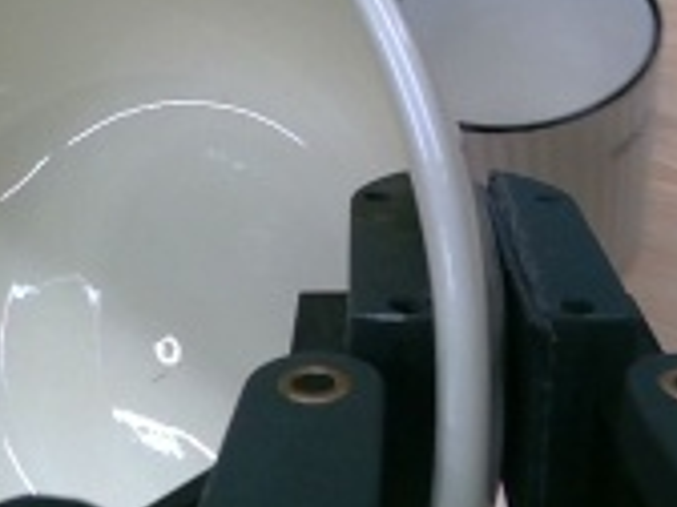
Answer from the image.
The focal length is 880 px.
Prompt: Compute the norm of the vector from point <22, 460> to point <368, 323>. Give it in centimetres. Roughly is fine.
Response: 12 centimetres

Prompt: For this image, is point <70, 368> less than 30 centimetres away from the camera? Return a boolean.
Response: True

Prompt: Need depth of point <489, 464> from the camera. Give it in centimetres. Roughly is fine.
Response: 8 centimetres

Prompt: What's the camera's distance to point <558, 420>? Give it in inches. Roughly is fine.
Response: 3 inches

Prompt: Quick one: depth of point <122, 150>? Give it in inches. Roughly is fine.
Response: 7 inches

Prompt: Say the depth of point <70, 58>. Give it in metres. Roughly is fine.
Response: 0.17 metres

